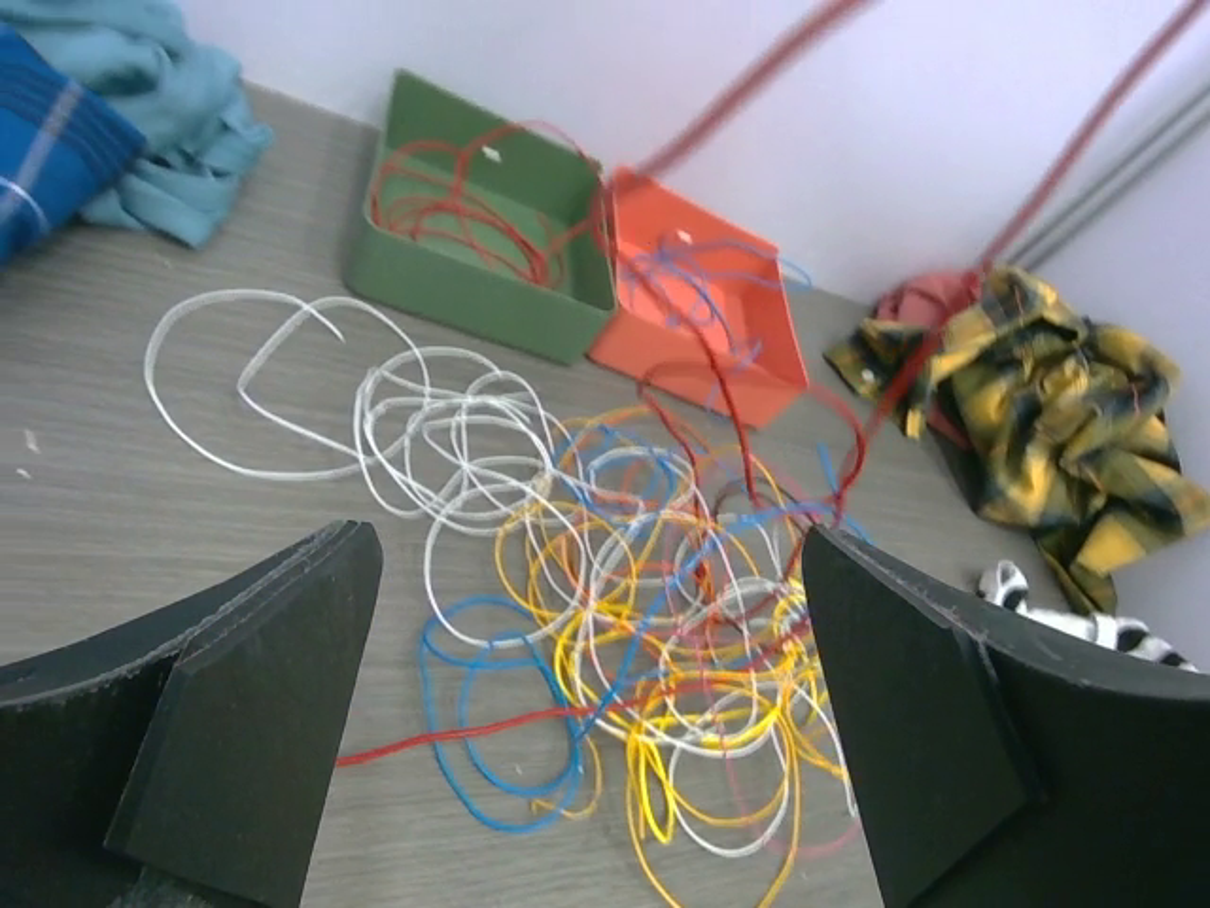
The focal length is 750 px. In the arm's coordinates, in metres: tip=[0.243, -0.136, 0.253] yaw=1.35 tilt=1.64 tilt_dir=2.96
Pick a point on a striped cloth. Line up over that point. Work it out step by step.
Striped cloth: at (65, 146)
Spot straight below the gripper: (310, 860)
Offset right in the picture ≈ -0.216 m
Offset up in the picture ≈ 0.284 m
Picture right, in the arm's axes = (cos(yaw), sin(yaw)) = (cos(1.35), sin(1.35)) = (0.219, 0.976)
Picture up, in the arm's axes = (-sin(yaw), cos(yaw)) = (-0.976, 0.219)
Move = offset right · picture right + offset up · picture up = -0.216 · (0.219, 0.976) + 0.284 · (-0.976, 0.219) = (-0.324, -0.149) m
New position = tip + move = (0.243, -0.136) + (-0.324, -0.149) = (-0.081, -0.285) m
Length of the move = √((-0.324)² + (-0.149)²) = 0.357 m
Lined up already (within 0.02 m)? 0.357 ≥ 0.02, so no
